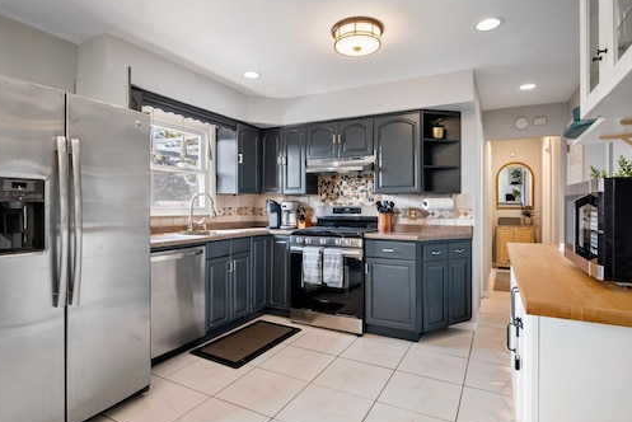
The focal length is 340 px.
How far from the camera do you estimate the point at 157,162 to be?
325cm

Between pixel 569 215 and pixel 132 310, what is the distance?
2.38 m

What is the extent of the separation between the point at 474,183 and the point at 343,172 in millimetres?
1287

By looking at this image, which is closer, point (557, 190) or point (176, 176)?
point (176, 176)

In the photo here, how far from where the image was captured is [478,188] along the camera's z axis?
340cm

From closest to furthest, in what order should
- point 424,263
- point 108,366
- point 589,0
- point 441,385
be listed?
point 589,0 → point 108,366 → point 441,385 → point 424,263

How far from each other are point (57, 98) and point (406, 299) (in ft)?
9.06

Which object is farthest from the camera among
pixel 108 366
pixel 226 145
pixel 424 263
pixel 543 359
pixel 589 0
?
pixel 226 145

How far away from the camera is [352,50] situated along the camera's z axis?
2.41 meters

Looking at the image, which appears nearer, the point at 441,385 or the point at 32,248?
the point at 32,248

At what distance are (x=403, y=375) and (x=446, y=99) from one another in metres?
2.34

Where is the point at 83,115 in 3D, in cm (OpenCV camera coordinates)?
(-121, -50, 175)

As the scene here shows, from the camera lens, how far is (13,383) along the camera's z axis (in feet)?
4.90

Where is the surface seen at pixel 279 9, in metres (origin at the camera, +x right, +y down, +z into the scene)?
(-0.23, -1.26, 2.15)

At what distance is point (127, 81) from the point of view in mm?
2412

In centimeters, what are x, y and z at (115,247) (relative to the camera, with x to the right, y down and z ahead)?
(-113, 20, 189)

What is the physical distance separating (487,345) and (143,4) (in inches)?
140

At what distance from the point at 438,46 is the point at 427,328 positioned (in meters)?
2.31

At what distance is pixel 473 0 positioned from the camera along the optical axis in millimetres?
2074

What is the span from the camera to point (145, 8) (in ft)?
6.93

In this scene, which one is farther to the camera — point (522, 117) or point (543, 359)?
point (522, 117)

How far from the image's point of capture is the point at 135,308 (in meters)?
2.01

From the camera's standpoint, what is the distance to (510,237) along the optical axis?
21.2 feet
